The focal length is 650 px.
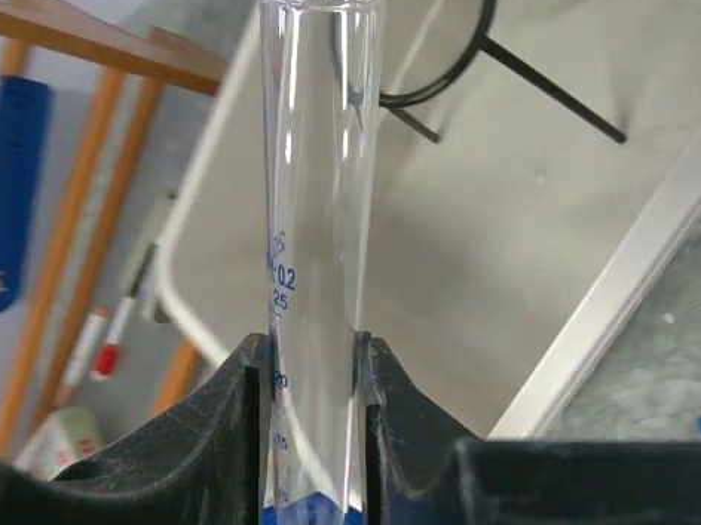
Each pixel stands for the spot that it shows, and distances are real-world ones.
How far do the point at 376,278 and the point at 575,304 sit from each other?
0.134 meters

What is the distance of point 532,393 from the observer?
0.215 m

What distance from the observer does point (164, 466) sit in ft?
0.248

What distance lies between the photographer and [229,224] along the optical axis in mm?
356

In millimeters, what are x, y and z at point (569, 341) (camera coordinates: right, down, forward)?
(71, 26, 208)

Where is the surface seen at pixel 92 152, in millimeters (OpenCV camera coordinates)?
(-150, -64, 373)

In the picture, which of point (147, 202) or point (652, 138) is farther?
point (147, 202)

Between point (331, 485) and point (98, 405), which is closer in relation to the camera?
point (331, 485)

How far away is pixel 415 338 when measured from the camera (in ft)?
1.351

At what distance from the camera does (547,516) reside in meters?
0.032

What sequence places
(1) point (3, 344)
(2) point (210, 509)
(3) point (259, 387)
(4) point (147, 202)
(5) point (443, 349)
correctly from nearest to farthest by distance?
1. (2) point (210, 509)
2. (3) point (259, 387)
3. (5) point (443, 349)
4. (1) point (3, 344)
5. (4) point (147, 202)

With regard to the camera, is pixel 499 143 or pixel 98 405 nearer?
pixel 499 143

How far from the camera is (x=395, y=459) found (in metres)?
0.077

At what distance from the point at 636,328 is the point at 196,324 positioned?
0.226m

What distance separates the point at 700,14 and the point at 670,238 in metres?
0.186

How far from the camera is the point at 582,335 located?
0.673 ft

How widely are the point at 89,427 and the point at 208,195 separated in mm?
372

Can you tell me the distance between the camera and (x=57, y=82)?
41.6 centimetres

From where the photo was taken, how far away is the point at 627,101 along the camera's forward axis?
0.337 m

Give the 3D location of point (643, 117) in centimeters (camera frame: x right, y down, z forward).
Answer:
(15.0, -7.4, 33.2)

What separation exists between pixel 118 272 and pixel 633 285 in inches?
19.84

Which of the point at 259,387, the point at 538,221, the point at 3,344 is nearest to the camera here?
the point at 259,387

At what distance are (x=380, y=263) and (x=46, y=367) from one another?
1.443 feet
